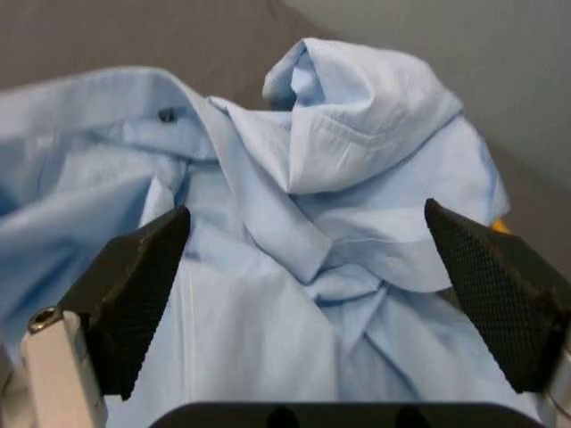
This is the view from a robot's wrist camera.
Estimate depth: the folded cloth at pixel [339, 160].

approximately 22.3 centimetres

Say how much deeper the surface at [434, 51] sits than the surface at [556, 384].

approximately 35.9 centimetres

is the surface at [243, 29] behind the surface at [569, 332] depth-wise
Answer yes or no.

yes

